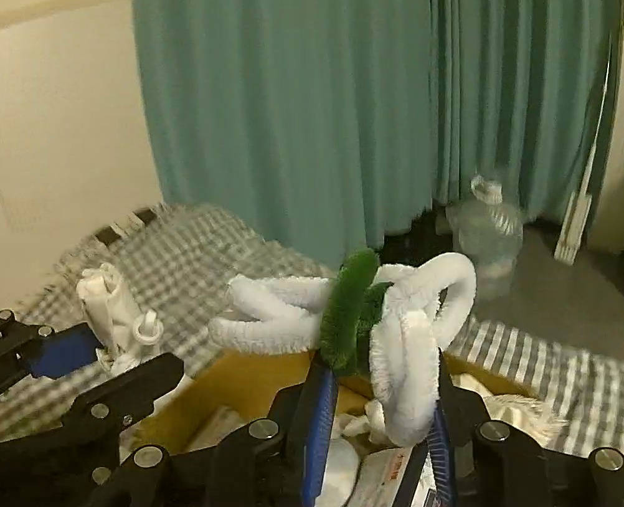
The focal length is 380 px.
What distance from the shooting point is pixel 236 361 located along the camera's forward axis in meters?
0.29

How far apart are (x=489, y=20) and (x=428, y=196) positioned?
3.399ft

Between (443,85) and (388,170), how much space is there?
2.059 ft

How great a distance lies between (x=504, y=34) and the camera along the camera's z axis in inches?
60.18

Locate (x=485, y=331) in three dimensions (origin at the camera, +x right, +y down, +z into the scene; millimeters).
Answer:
(197, 90, 403)

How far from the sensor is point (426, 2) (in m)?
1.52

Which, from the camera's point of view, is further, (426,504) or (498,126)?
(498,126)

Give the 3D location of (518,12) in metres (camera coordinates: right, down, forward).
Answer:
(0.950, -1.201, 1.406)

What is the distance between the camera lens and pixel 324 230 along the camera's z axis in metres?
1.42

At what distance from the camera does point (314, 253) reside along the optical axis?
141.2 cm

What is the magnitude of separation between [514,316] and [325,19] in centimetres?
131.0

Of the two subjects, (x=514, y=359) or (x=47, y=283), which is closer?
(x=514, y=359)

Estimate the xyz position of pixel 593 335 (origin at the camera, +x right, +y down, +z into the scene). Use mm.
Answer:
(1084, 326, 1179)

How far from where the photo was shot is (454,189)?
2.08 metres

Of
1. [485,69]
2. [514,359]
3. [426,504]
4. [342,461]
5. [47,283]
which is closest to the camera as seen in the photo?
[426,504]

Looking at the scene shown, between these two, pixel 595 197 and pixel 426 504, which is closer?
pixel 426 504

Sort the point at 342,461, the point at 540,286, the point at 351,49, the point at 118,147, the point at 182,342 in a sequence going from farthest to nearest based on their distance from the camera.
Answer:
the point at 540,286
the point at 351,49
the point at 118,147
the point at 182,342
the point at 342,461

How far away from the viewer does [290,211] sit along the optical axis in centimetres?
123.7

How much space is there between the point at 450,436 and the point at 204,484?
54 mm

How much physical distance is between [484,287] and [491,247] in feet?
0.61

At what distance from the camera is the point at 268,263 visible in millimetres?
585

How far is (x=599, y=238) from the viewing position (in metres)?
1.59

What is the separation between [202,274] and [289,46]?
2.541ft
